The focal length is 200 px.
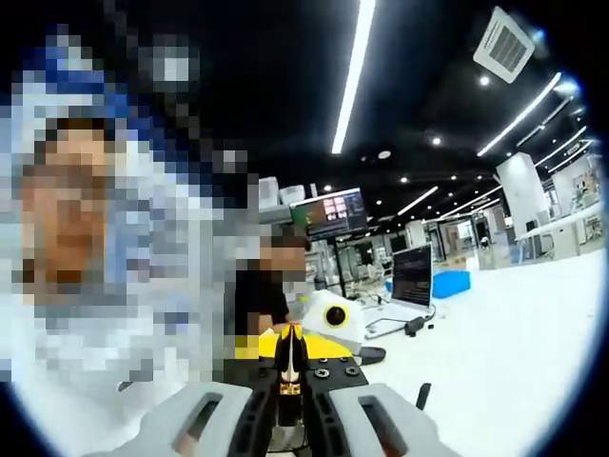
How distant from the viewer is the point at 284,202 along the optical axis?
246.9 centimetres

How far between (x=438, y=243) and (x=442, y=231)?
342mm

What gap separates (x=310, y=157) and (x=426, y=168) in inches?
104.19

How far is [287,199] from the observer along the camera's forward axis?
8.088 feet

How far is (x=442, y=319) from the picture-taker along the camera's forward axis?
0.489 meters

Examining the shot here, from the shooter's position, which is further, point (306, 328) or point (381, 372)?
point (381, 372)

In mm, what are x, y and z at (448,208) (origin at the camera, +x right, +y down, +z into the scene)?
(4651, -918, 4715)

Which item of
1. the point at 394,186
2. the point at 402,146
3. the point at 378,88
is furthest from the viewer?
the point at 394,186

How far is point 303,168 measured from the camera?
339.0 cm

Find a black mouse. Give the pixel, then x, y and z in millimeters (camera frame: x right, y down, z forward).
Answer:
[367,353], at (172, 270, 397)

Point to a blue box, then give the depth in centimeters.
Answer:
(452, 283), 70.0 centimeters

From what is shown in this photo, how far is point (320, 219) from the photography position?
162.9 centimetres

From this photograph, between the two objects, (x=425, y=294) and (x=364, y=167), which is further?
(x=364, y=167)

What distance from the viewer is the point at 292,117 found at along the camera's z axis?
2311 mm

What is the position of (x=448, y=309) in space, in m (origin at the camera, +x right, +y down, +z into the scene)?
(0.562, 0.257, 0.541)

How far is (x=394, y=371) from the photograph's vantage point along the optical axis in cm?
31.8

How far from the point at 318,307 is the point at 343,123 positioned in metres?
2.604

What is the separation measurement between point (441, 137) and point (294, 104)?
8.862 ft

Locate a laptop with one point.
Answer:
(413,276)

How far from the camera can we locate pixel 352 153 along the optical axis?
3.124 metres
